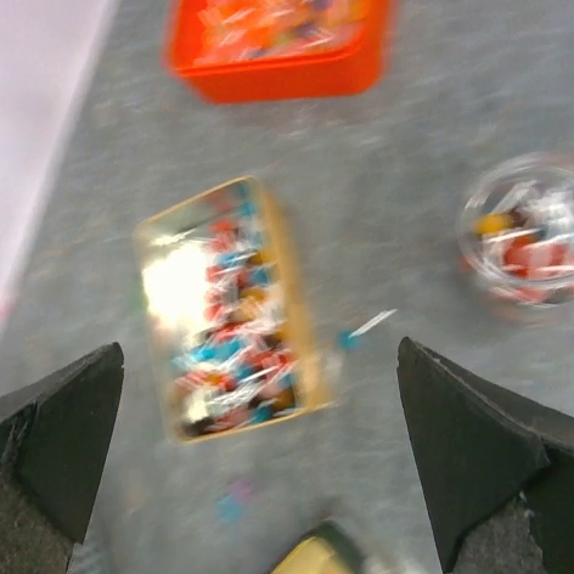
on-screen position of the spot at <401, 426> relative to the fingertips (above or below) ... below
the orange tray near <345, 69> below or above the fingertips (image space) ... above
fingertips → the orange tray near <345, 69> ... 12 inches
